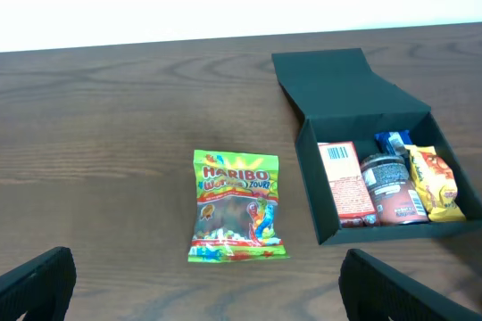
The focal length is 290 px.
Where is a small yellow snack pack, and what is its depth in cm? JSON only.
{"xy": [431, 172], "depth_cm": 40.0}
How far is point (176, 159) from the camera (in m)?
0.52
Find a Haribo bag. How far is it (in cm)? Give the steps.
Pixel: (236, 176)
Edge pixels: (237, 260), (242, 153)
Span in the image = √((242 - 237)² + (260 - 153)²) = 107 px
Physical span ≈ 17.3 cm
Distance = focal length × physical span / span in the image = 290 × 17.3 / 107 = 46.9 cm
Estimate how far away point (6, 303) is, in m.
0.07
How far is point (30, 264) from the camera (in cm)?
7.8
